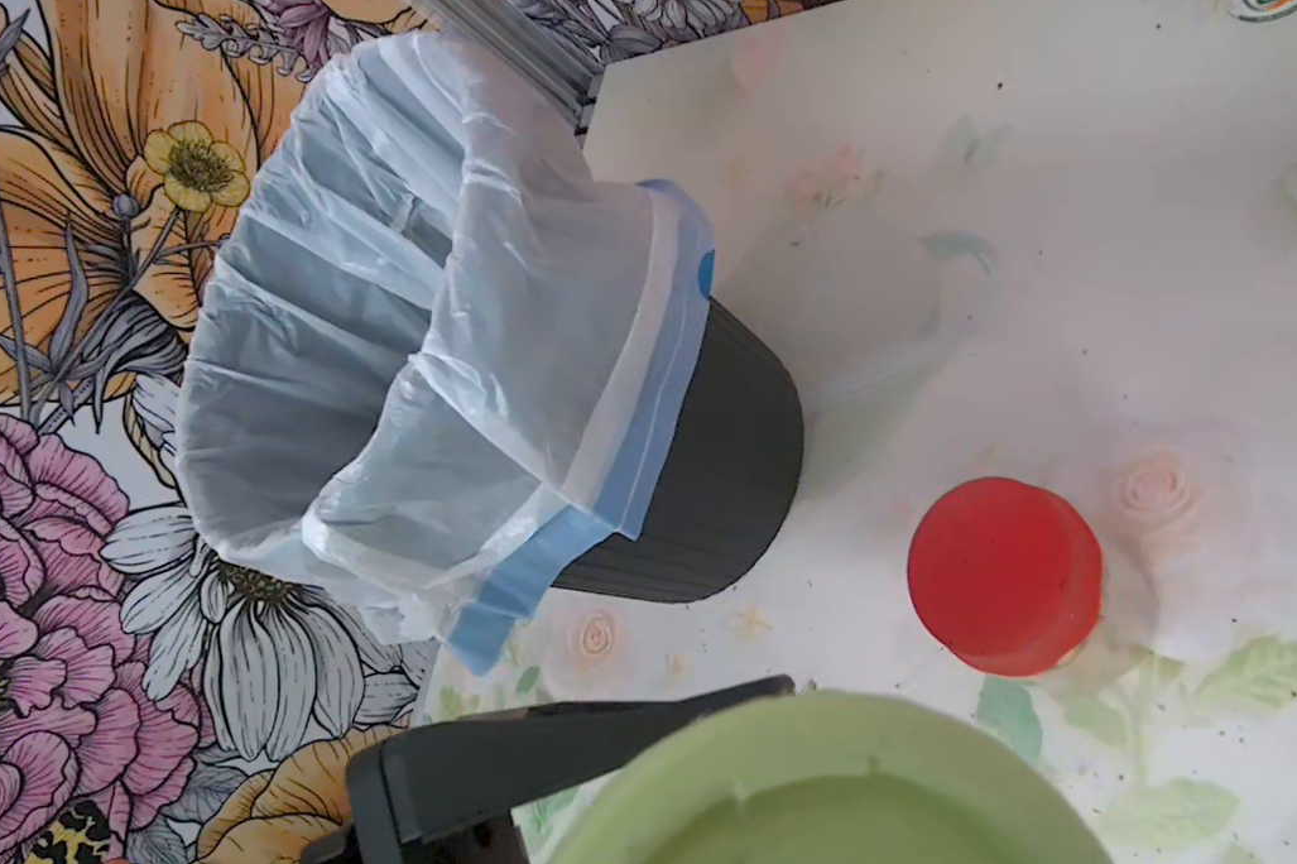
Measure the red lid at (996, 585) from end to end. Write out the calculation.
Physical size ≈ 6.9 cm
Edge pixels: (939, 642), (1074, 508)
Apparent size = sqrt((1074 - 939)^2 + (642 - 508)^2) = 190 px
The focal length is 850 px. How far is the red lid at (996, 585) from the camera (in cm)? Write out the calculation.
Distance = focal length * physical size / apparent size = 850 * 6.9 / 190 = 30.9 cm
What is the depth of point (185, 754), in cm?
62.6
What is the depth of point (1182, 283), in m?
0.43
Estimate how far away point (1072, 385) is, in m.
0.45
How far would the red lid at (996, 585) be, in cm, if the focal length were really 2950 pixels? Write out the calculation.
Distance = focal length * physical size / apparent size = 2950 * 6.9 / 190 = 107.1 cm
